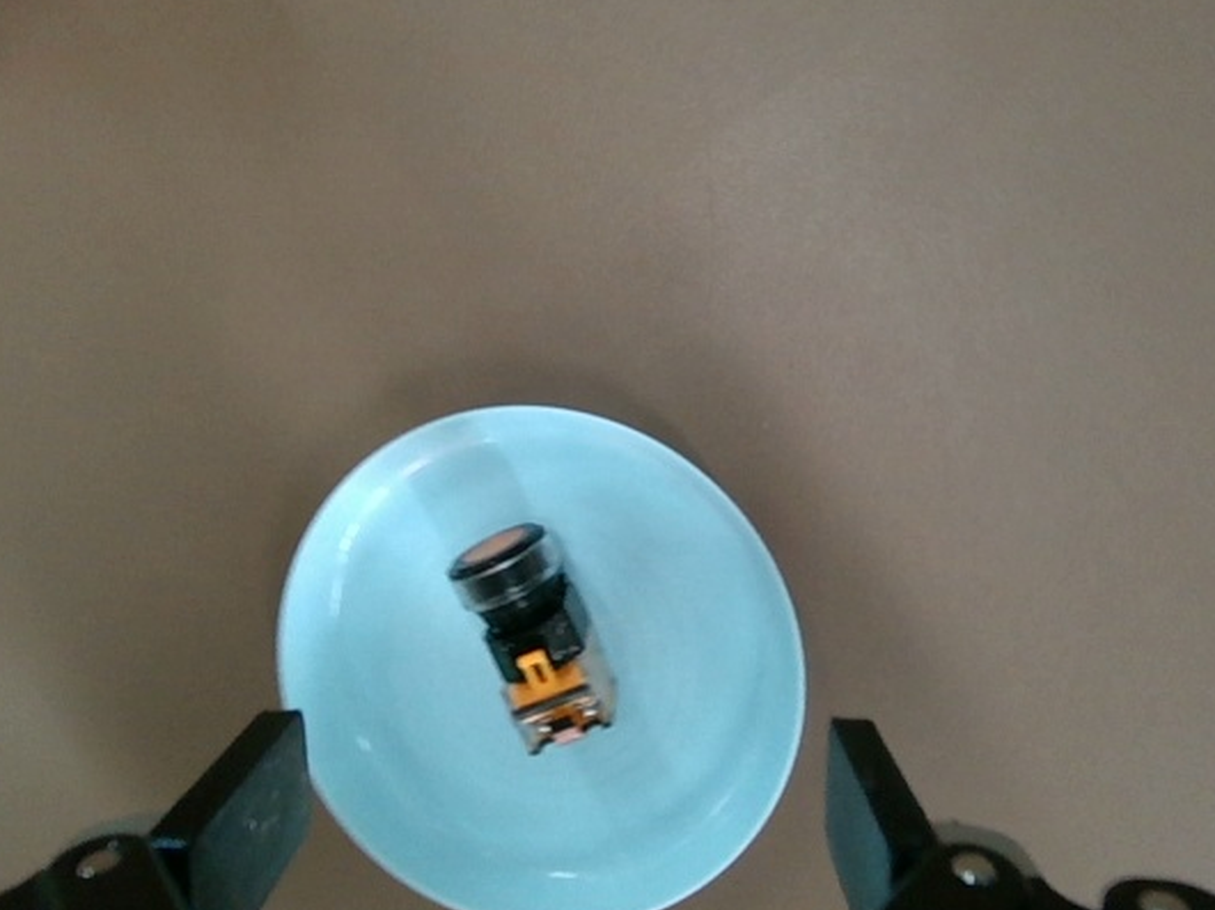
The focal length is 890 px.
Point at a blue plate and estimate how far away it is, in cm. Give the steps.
Pixel: (590, 835)
Endpoints: (280, 669), (803, 669)
Apparent span = 803 - 280 = 523 px
Physical span ~ 17.9 cm
Distance = focal length * physical span / apparent span = 890 * 17.9 / 523 = 30.5 cm
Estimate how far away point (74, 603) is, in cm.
34.5
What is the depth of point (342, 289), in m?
0.32
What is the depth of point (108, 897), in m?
0.10
